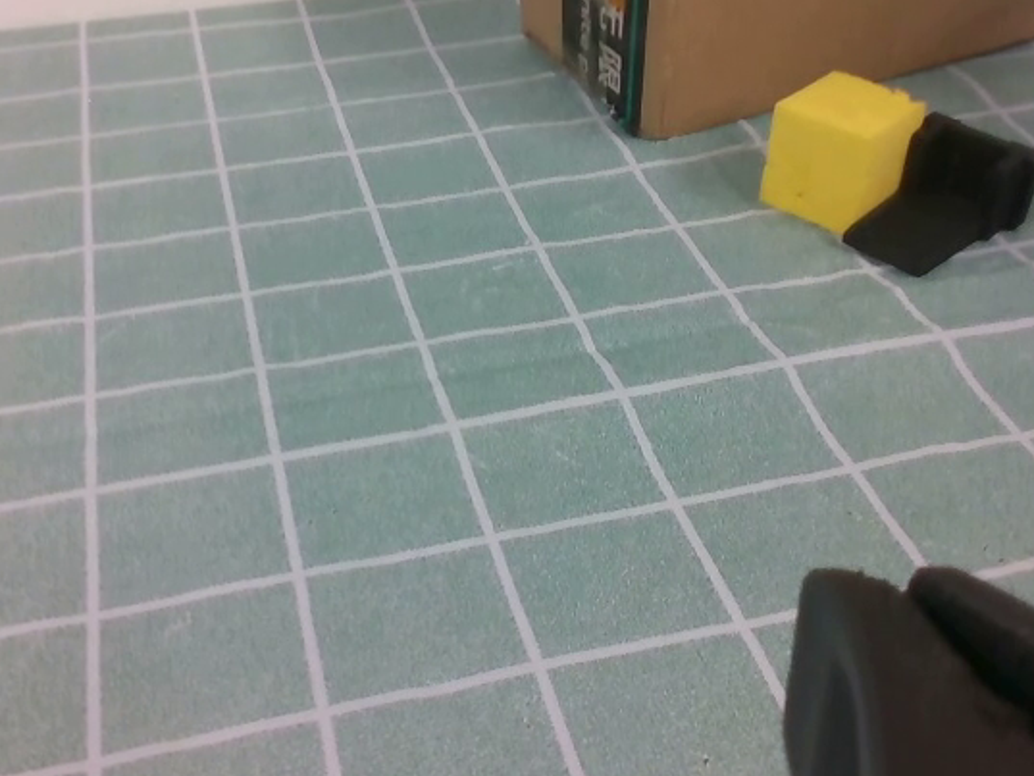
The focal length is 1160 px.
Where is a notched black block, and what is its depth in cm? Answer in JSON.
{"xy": [948, 191], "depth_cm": 38.5}
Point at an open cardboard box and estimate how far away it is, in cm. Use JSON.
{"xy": [794, 18], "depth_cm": 44.3}
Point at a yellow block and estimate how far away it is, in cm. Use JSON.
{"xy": [836, 147], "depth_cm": 38.1}
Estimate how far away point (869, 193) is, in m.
0.385
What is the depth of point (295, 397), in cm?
34.5
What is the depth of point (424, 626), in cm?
27.6
